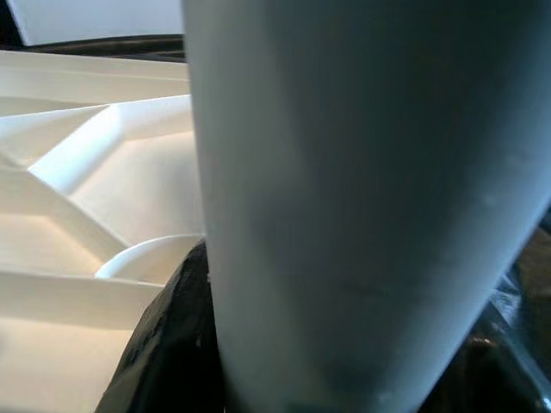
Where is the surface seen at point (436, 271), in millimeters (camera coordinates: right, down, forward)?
(23, 10, 50)

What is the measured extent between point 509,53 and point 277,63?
25 mm

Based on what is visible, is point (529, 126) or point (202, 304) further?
point (202, 304)

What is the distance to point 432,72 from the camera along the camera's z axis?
3.7 centimetres

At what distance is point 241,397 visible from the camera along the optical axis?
0.199 feet

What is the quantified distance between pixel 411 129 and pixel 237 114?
22 mm

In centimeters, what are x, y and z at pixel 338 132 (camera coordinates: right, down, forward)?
(0.7, -0.8, 4.1)

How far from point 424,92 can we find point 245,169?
24mm

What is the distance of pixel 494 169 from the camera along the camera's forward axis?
0.141 feet

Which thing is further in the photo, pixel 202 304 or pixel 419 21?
pixel 202 304

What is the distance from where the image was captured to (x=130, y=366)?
5.7 cm

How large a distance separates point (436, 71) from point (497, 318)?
0.048 meters

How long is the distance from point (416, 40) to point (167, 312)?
54 mm

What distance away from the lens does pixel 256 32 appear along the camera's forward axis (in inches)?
1.59

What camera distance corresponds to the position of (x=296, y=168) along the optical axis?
44 millimetres

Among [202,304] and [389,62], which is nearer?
[389,62]

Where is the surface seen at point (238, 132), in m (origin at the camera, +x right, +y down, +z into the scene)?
(-0.005, -0.009, 0.046)

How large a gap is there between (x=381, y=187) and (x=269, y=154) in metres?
0.015

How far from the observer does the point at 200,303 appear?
61mm

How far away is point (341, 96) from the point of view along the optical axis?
0.130 ft

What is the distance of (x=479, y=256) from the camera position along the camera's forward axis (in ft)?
0.169
